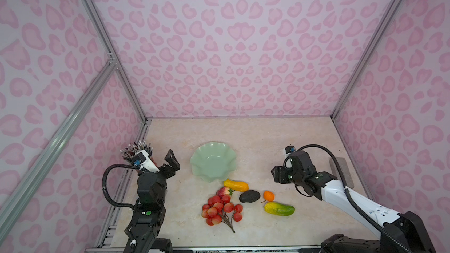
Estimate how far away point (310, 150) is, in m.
1.08
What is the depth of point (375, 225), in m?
0.41
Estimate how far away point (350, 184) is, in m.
0.91
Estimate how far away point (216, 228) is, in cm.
82.2
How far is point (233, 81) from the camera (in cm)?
108.2
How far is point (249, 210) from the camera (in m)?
0.87
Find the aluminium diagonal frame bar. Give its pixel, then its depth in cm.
(108, 67), 89.3 cm
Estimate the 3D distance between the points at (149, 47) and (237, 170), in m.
0.72
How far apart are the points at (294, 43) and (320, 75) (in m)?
0.25
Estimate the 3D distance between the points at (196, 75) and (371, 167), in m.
0.99
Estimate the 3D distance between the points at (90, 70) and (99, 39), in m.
0.16
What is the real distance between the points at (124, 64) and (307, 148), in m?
0.94
